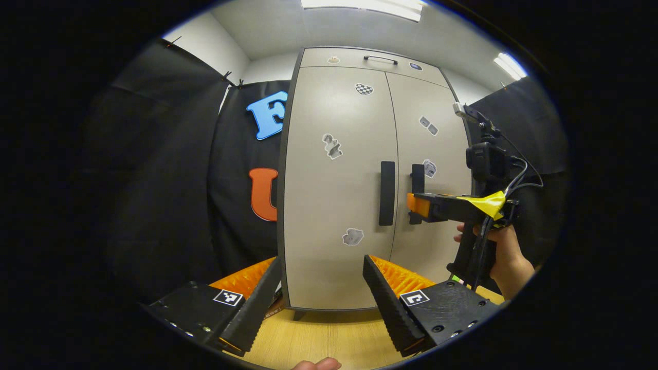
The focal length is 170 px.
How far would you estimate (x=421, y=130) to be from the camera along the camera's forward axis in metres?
0.341

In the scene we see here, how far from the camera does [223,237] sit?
0.696m

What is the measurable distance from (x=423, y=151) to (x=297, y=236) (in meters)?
0.368

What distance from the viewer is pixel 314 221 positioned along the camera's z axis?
0.341 meters

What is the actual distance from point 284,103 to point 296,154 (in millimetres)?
637

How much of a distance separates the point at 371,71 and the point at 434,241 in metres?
0.559

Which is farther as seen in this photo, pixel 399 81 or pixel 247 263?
pixel 247 263

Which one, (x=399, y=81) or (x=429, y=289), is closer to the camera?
(x=429, y=289)

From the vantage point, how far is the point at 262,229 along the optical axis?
28.42 inches

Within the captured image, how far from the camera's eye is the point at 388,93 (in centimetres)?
34.6

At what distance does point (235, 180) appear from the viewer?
722 mm

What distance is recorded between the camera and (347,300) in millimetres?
343

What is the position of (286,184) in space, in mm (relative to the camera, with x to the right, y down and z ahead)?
(-89, -8, 340)

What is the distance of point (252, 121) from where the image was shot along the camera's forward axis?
758 millimetres

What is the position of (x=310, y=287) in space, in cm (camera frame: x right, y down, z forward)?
(-4.5, 28.3, 34.1)

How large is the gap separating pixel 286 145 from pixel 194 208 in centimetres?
60.0
